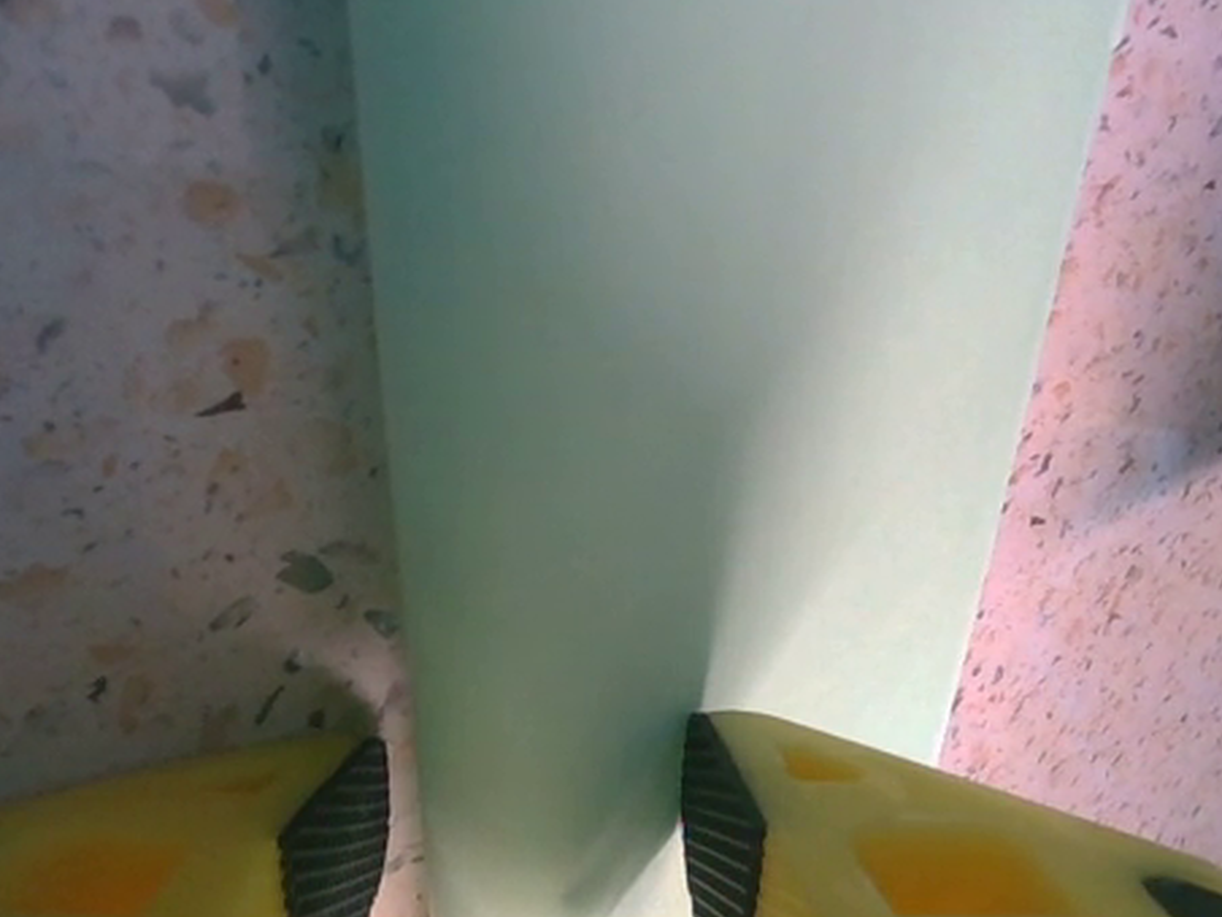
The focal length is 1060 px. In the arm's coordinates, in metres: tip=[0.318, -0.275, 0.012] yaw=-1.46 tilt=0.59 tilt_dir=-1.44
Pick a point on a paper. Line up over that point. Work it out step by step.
Paper: at (720, 212)
Where the gripper would land: (517, 758)
Gap right in the picture ≈ 0.018 m
Gap up in the picture ≈ 0.047 m
Picture right, in the arm's axes = (cos(yaw), sin(yaw)) = (cos(-1.46), sin(-1.46)) = (0.111, -0.994)
Picture up, in the arm's axes = (-sin(yaw), cos(yaw)) = (0.994, 0.111)
Move = gap right · picture right + gap up · picture up = 0.018 · (0.111, -0.994) + 0.047 · (0.994, 0.111) = (0.049, -0.013) m
Goal = tip + move = (0.318, -0.275) + (0.049, -0.013) = (0.367, -0.288) m
Length of the move = √(0.049² + (-0.013)²) = 0.051 m
Lined up already (within 0.02 m)? 0.051 ≥ 0.02, so no
